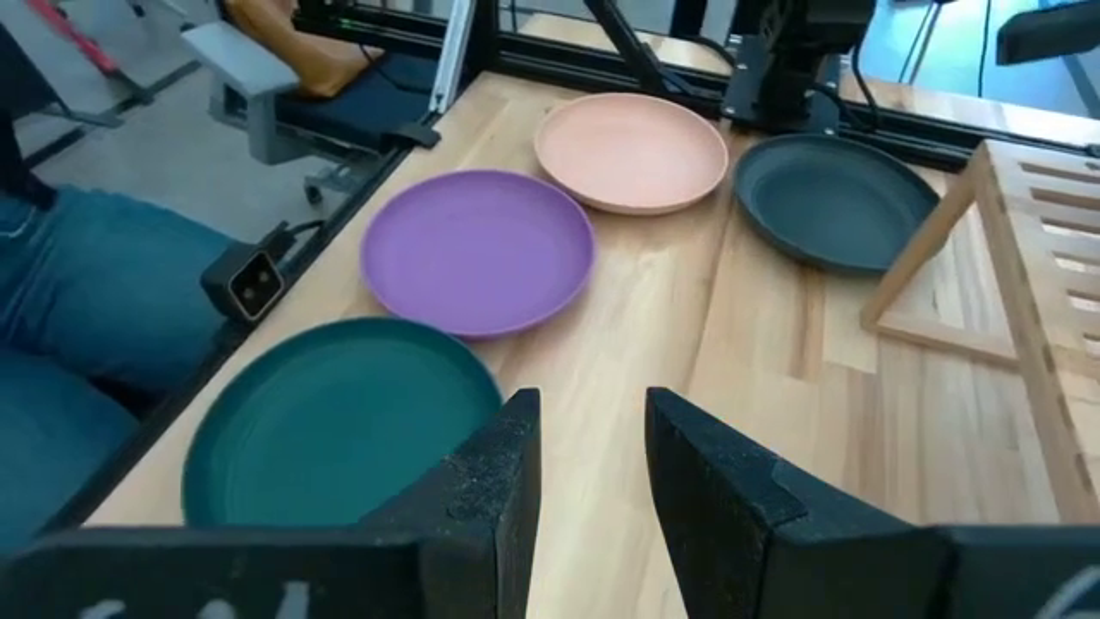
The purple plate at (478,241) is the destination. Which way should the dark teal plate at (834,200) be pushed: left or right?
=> Left.
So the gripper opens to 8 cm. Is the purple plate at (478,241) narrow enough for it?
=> Nope.
